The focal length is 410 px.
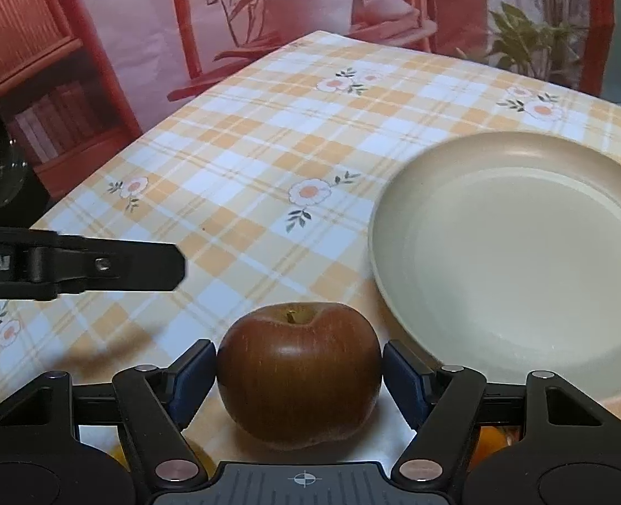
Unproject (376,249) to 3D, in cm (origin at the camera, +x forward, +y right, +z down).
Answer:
(21.5, 3.5, -0.2)

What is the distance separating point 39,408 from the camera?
0.236 ft

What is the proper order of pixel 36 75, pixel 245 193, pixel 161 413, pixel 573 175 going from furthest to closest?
1. pixel 36 75
2. pixel 245 193
3. pixel 573 175
4. pixel 161 413

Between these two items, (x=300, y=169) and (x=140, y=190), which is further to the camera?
(x=140, y=190)

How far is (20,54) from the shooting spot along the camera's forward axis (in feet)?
1.48

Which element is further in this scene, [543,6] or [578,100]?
[543,6]

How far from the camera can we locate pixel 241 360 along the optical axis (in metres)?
0.13

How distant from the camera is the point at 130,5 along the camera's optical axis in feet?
1.56

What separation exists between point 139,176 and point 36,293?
289mm

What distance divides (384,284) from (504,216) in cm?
9.8

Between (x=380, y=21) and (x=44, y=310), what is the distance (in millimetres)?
621

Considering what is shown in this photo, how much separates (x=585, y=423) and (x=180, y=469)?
0.08 meters

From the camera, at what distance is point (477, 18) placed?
24.65 inches

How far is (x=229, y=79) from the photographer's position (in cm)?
47.7

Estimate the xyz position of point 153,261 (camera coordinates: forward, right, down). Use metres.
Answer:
(0.150, -0.059, 0.004)

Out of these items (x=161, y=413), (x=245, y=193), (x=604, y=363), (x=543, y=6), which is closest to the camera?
(x=161, y=413)

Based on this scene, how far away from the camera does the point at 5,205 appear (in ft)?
2.72

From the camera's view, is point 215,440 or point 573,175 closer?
point 215,440

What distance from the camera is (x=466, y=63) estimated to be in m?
0.41

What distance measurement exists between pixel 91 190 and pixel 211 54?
324 millimetres

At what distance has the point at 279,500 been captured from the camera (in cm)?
5.2

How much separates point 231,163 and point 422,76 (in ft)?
0.72

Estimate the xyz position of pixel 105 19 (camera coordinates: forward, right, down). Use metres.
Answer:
(0.475, -0.293, -0.336)
